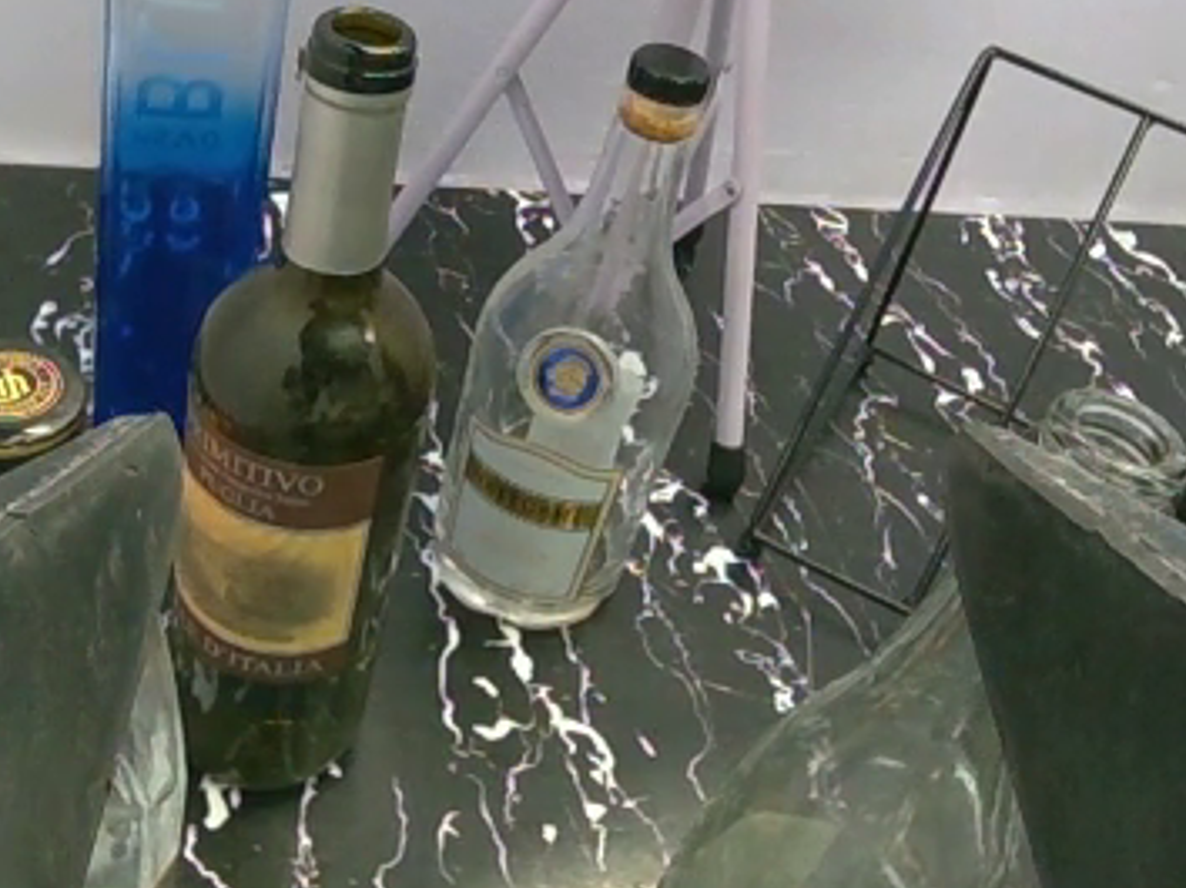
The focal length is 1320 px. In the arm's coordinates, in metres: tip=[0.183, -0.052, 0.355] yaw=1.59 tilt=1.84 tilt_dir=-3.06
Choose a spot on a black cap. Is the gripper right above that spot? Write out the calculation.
Black cap: at (360, 48)
Where the gripper would land: below the image
Offset right in the image ≈ -0.043 m
Offset up in the image ≈ 0.195 m
Image right, in the arm's axes = (cos(yaw), sin(yaw)) = (cos(1.59), sin(1.59)) = (-0.019, 1.000)
Image up, in the arm's axes = (-sin(yaw), cos(yaw)) = (-1.000, -0.019)
Move = offset right · image right + offset up · image up = -0.043 · (-0.019, 1.000) + 0.195 · (-1.000, -0.019) = (-0.194, -0.047) m
Goal = tip + move = (0.183, -0.052) + (-0.194, -0.047) = (-0.011, -0.099) m
Length of the move = √((-0.194)² + (-0.047)²) = 0.200 m
Lined up (within 0.02 m)? 0.200 ≥ 0.02, so no
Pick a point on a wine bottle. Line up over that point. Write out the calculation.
Wine bottle: at (309, 400)
Where the gripper would land: below the image
Offset right in the image ≈ -0.040 m
Offset up in the image ≈ 0.179 m
Image right, in the arm's axes = (cos(yaw), sin(yaw)) = (cos(1.59), sin(1.59)) = (-0.019, 1.000)
Image up, in the arm's axes = (-sin(yaw), cos(yaw)) = (-1.000, -0.019)
Move = offset right · image right + offset up · image up = -0.040 · (-0.019, 1.000) + 0.179 · (-1.000, -0.019) = (-0.178, -0.043) m
Goal = tip + move = (0.183, -0.052) + (-0.178, -0.043) = (0.005, -0.095) m
Length of the move = √((-0.178)² + (-0.043)²) = 0.183 m
Already lined up (within 0.02 m)? 0.183 ≥ 0.02, so no
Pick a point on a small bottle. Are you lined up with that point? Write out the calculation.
Small bottle: at (584, 356)
Where the gripper would land: below the image
Offset right in the image ≈ 0.049 m
Offset up in the image ≈ 0.273 m
Image right, in the arm's axes = (cos(yaw), sin(yaw)) = (cos(1.59), sin(1.59)) = (-0.019, 1.000)
Image up, in the arm's axes = (-sin(yaw), cos(yaw)) = (-1.000, -0.019)
Move = offset right · image right + offset up · image up = 0.049 · (-0.019, 1.000) + 0.273 · (-1.000, -0.019) = (-0.274, 0.044) m
Goal = tip + move = (0.183, -0.052) + (-0.274, 0.044) = (-0.091, -0.008) m
Length of the move = √((-0.274)² + 0.044²) = 0.278 m
Lined up (within 0.02 m)? 0.278 ≥ 0.02, so no
